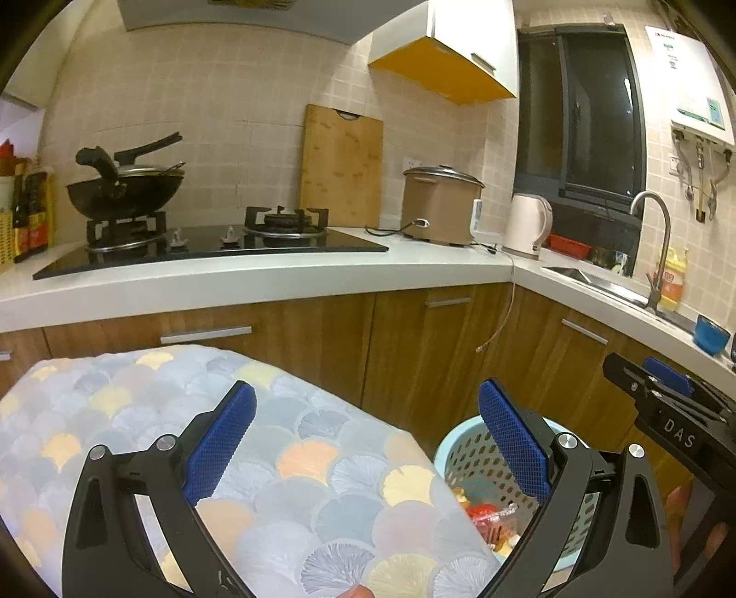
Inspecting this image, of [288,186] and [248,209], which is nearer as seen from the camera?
[248,209]

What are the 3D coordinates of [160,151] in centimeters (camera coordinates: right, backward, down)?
(-64.8, -60.6, -48.1)

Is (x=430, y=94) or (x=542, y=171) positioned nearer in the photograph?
(x=430, y=94)

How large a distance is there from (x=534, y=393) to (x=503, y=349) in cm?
16.5

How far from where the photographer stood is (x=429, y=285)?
56.0 cm

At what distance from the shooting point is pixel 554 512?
40 mm

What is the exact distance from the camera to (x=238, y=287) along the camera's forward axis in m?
0.36

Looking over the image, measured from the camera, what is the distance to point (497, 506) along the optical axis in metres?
0.39

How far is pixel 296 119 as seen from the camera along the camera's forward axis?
80.1 cm

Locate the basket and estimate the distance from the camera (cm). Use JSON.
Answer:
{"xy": [459, 456], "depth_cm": 36.2}

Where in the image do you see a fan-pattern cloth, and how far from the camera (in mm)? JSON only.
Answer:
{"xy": [285, 442], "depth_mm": 237}

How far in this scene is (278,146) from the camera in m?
0.81

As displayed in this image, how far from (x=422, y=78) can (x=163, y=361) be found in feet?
4.24

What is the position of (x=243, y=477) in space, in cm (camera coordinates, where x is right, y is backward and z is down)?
(-10.5, -18.8, 14.5)

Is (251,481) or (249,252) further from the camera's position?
(249,252)

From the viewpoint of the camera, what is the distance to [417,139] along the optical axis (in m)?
1.07

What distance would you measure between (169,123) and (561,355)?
1335mm

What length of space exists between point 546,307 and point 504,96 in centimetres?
93.4

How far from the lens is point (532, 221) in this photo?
34.60 inches
